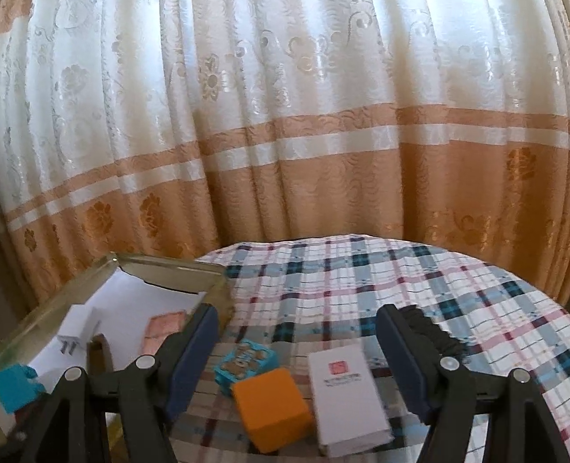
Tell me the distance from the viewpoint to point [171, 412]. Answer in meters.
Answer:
Roughly 0.059 meters.
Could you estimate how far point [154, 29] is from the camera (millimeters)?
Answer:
381 millimeters.
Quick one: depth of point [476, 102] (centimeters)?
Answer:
Its depth is about 36.7 centimeters.
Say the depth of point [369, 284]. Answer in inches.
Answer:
11.1 inches, roughly.
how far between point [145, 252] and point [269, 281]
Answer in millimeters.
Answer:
Straight line: 302 millimeters.
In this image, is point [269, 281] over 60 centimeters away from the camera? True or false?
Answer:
False.
